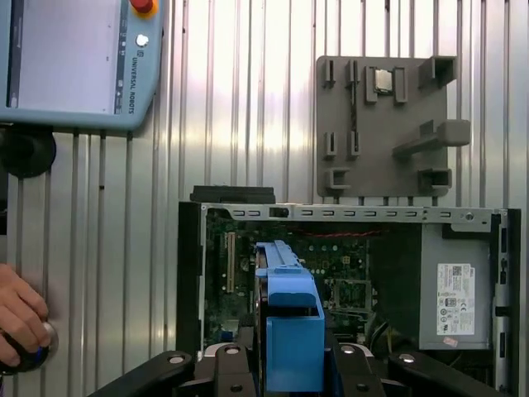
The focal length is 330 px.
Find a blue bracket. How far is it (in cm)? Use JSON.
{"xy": [294, 337], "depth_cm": 11.6}
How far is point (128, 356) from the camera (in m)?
0.493
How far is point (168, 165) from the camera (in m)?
0.502
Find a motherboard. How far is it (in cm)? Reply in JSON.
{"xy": [335, 255], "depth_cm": 49.1}
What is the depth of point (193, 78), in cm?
50.5
